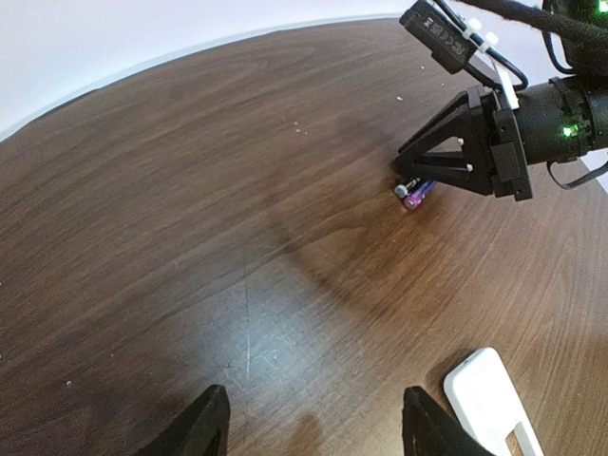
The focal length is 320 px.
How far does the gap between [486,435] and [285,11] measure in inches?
19.44

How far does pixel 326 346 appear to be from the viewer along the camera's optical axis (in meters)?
0.179

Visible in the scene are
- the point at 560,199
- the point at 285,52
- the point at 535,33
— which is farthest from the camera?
the point at 535,33

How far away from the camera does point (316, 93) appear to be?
0.930 feet

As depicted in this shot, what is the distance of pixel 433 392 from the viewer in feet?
0.586

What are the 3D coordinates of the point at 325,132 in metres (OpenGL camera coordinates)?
(0.011, 0.088, -0.260)

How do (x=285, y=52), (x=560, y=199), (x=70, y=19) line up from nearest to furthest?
(x=70, y=19) < (x=285, y=52) < (x=560, y=199)

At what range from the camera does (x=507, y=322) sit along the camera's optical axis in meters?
0.220

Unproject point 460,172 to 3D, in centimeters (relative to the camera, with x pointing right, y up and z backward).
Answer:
(11.1, 4.9, -21.9)

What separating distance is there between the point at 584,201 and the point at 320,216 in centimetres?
42.6

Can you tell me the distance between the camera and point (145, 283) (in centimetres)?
16.8

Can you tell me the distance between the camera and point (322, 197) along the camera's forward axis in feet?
0.745

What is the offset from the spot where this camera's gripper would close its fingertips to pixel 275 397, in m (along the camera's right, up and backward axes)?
(-0.021, -0.034, -0.065)

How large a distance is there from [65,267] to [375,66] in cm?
36.6

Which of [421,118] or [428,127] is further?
[421,118]

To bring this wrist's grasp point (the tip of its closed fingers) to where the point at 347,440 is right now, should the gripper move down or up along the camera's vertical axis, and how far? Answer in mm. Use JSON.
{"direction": "down", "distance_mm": 61}

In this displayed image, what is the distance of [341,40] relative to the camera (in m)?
0.353

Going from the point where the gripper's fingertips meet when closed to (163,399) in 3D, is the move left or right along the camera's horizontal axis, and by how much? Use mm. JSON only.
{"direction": "left", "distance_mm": 79}

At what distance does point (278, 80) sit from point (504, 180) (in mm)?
217

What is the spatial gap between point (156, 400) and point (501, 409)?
0.680ft

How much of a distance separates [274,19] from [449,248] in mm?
355

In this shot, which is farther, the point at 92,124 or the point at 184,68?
the point at 184,68

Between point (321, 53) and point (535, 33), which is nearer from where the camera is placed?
point (321, 53)

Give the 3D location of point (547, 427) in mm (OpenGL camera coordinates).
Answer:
(196, -158, -184)

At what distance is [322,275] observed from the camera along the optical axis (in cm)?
19.9

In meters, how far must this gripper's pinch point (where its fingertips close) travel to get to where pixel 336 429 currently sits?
0.085

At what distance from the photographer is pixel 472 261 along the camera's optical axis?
238 mm
